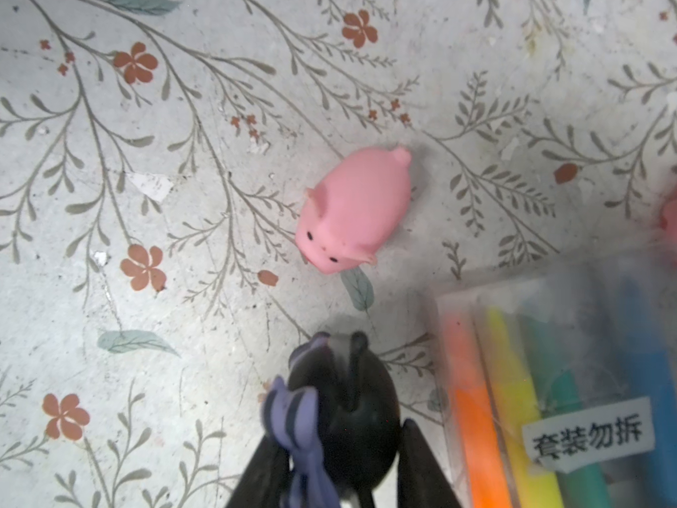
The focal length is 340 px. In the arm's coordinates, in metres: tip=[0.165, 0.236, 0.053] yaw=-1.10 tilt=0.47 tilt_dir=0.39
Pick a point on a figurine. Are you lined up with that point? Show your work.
Figurine: pixel (353, 395)
Going straight down, the gripper lands at: (341, 437)
Gap right in the picture ~ 0.002 m
Gap up in the picture ~ 0.016 m
Picture right, in the arm's axes = (cos(yaw), sin(yaw)) = (cos(-1.10), sin(-1.10)) = (0.454, -0.891)
Picture up, in the arm's axes = (-sin(yaw), cos(yaw)) = (0.891, 0.454)
Move = gap right * picture right + gap up * picture up = 0.002 * (0.454, -0.891) + 0.016 * (0.891, 0.454) = (0.015, 0.005) m
Target = tip + move = (0.165, 0.236) + (0.015, 0.005) = (0.180, 0.241) m
Distance to move = sqrt(0.015**2 + 0.005**2) = 0.016 m
Lined up (within 0.02 m)? 0.016 < 0.02, so yes
